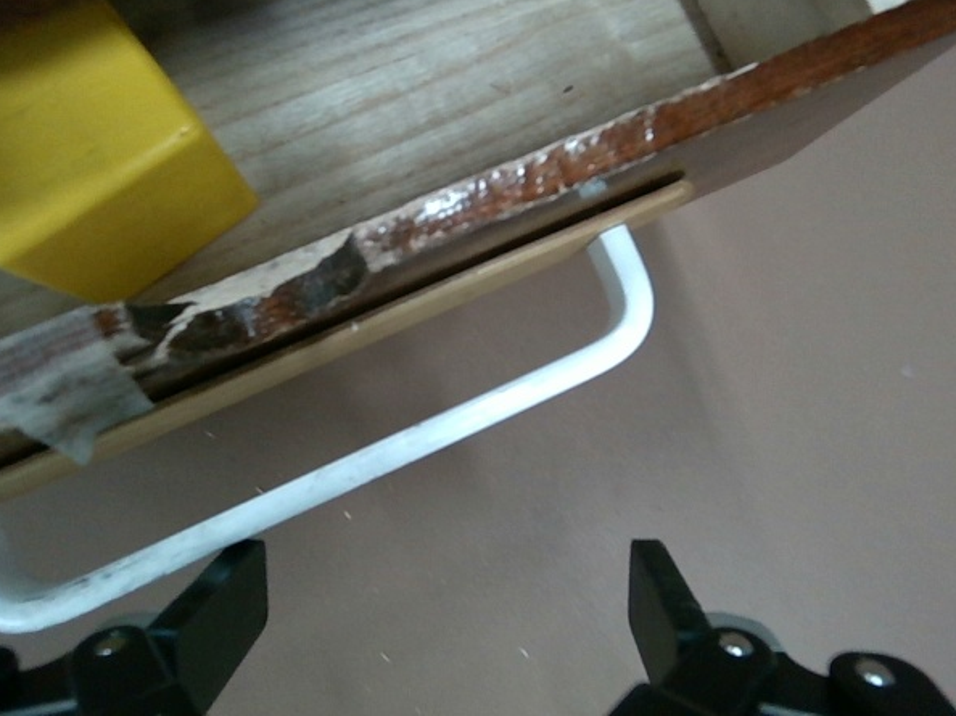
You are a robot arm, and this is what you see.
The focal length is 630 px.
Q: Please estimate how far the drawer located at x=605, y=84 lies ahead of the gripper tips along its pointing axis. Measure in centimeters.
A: about 4.7 cm
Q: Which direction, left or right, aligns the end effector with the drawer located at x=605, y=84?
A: right
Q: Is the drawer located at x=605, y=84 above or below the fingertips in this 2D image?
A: above
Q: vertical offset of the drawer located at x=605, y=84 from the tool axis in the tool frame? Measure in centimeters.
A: 13.9 cm up
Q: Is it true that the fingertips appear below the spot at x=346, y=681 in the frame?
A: no
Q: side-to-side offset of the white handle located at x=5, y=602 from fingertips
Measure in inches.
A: 3.6 in to the left
